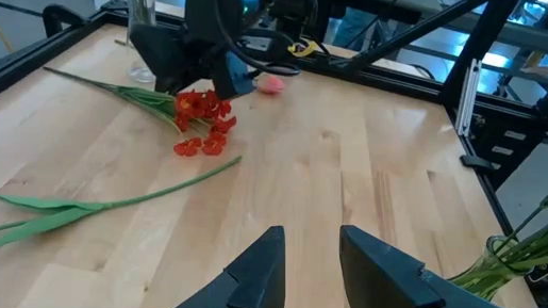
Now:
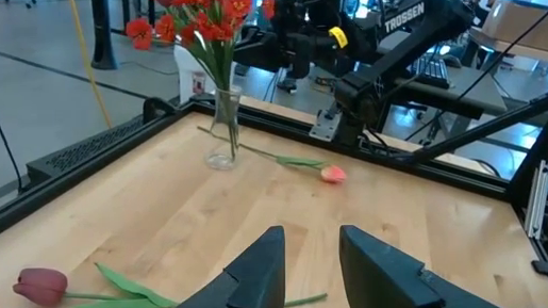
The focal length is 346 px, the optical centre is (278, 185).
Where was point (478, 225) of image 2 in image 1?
[414, 127]
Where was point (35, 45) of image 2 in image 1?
out of view
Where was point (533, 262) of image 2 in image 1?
[461, 157]
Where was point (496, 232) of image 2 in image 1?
[430, 133]
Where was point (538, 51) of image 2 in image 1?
out of view
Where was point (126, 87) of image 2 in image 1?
[26, 6]
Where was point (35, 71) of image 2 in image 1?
out of view
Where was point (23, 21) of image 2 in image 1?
out of view
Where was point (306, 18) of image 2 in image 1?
out of view
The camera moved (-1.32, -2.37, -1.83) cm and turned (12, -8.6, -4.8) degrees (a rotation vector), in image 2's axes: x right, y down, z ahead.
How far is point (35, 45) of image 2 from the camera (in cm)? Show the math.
Same point in image 1: out of view, so can't triangulate
Depth by eye ≈ 372.2 cm
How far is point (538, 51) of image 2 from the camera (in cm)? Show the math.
Same point in image 1: out of view, so can't triangulate
Depth by eye ≈ 195.3 cm
